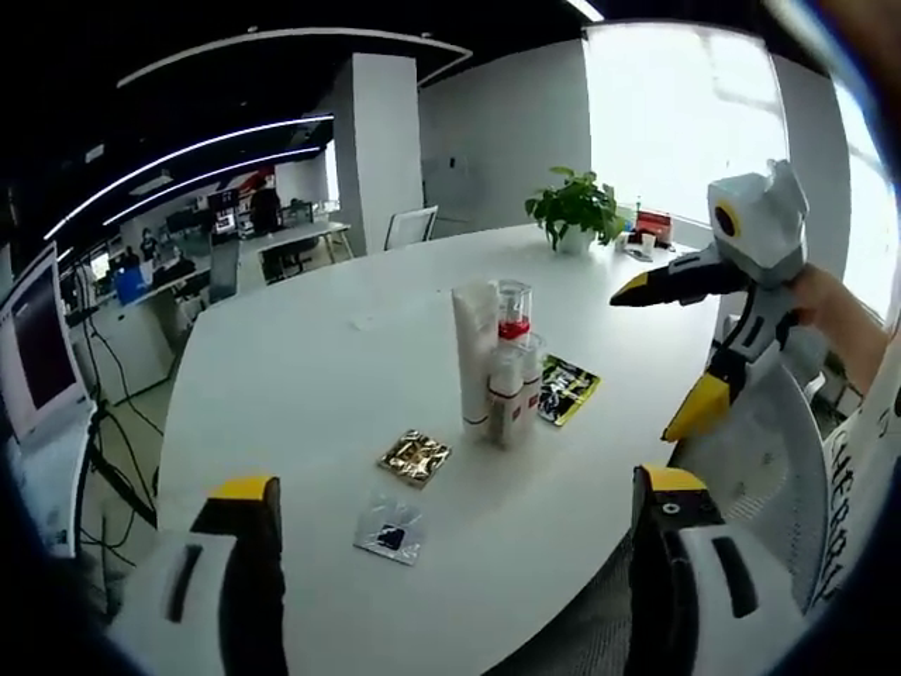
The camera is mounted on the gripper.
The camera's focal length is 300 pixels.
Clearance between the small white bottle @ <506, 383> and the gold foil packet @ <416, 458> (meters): 0.045
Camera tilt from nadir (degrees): 60
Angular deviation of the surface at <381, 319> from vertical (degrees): 90
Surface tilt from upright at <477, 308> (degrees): 8
